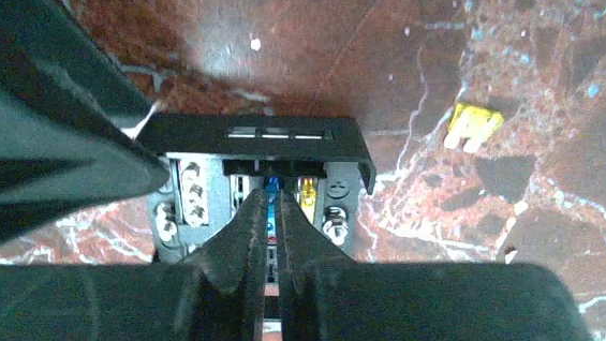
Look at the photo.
Question: To grasp the yellow fuse at <473, 124>, what opening width is needed in cm? Roughly is fine. Number only.
Answer: 2

